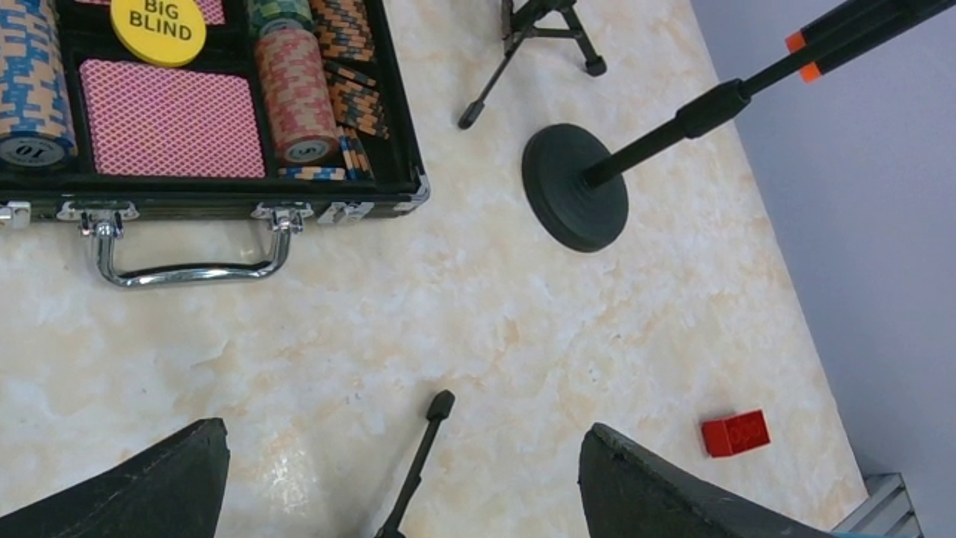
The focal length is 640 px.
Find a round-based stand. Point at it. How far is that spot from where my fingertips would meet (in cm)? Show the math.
Where the fingertips would meet: at (396, 440), depth: about 14.9 cm
Round-based stand: at (582, 211), depth: about 51.6 cm
Forward = object depth - fingertip depth = 51.6 - 14.9 = 36.7 cm
Right of the fingertips: about 14.9 cm
Down from the fingertips: about -13.6 cm
Distance = sqrt(forward^2 + right^2 + down^2) = sqrt(36.7^2 + 14.9^2 + (-13.6)^2) = 41.9 cm
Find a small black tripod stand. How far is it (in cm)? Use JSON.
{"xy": [593, 63], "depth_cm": 57.6}
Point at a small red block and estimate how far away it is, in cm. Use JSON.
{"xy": [735, 434], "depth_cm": 55.0}
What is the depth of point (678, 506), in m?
0.095
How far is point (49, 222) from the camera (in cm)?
31.9
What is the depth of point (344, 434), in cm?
38.2
